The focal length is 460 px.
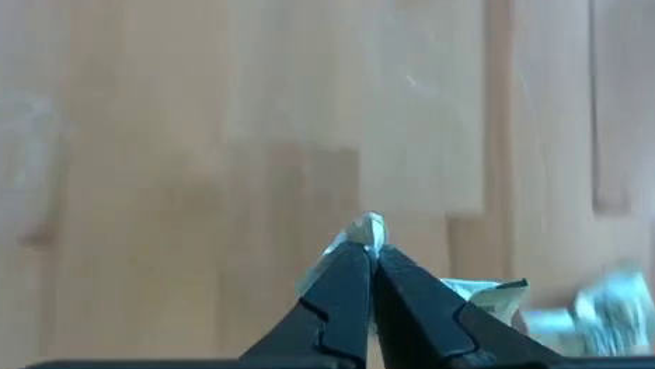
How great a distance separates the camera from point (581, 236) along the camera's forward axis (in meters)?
0.161

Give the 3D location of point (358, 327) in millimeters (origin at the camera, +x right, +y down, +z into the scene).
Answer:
(5, 21, 67)

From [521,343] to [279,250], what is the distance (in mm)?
88

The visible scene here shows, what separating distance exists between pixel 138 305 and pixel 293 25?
97mm

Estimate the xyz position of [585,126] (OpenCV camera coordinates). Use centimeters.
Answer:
(9.4, -2.1, 16.5)

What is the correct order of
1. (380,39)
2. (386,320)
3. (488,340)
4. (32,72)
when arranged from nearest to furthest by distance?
(488,340) → (386,320) → (32,72) → (380,39)

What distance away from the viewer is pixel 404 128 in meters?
0.152

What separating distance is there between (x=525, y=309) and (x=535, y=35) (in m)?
0.097

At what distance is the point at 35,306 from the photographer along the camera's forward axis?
127 millimetres

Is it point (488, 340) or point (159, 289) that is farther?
point (159, 289)

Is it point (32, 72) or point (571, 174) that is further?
point (571, 174)

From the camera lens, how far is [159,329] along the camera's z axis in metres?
0.133

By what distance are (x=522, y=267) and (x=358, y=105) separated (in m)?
0.079

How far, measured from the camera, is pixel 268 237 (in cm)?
14.1

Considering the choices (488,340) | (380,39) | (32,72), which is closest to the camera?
(488,340)

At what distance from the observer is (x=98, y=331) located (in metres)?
0.130

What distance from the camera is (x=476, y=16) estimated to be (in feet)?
0.524

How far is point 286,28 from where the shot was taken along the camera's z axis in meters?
0.147

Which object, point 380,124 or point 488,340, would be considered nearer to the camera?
point 488,340

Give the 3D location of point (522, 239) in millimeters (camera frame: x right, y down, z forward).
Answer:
(67, 19, 156)

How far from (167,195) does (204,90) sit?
3.4 centimetres

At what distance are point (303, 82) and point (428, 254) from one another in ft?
0.226

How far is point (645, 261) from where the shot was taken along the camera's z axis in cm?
16.5
